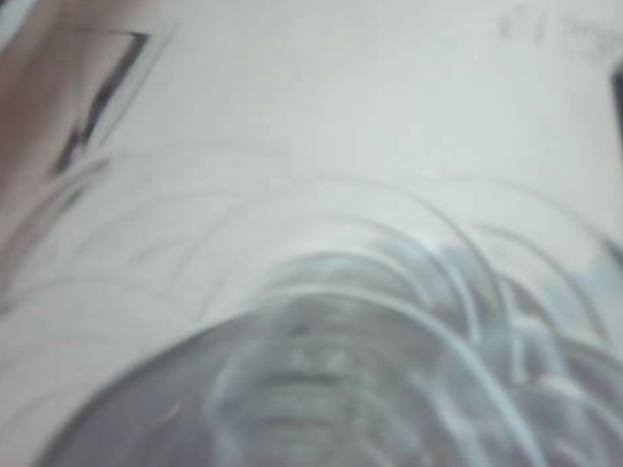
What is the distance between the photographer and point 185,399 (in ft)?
0.740

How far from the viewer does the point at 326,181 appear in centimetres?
24.1

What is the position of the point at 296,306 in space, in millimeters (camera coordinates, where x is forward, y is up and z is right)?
(221, -26, -5)

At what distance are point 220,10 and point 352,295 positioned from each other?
197 millimetres

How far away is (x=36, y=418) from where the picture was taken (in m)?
0.259

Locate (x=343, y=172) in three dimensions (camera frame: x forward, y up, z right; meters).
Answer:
(0.239, 0.024, 0.012)

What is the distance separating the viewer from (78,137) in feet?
1.118

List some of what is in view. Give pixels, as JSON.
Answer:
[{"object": "bottle", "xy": [330, 423]}]

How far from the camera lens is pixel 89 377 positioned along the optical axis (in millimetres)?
255

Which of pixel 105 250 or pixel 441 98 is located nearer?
pixel 441 98

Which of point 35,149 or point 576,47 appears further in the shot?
point 35,149

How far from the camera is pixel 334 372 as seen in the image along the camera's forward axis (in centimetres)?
20.3

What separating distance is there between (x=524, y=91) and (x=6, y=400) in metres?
0.246

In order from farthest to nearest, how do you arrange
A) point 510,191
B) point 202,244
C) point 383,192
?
point 202,244 > point 383,192 > point 510,191

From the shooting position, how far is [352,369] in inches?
7.86

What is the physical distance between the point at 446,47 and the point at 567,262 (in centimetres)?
10.6

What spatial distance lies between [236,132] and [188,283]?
75 millimetres

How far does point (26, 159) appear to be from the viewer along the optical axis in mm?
355
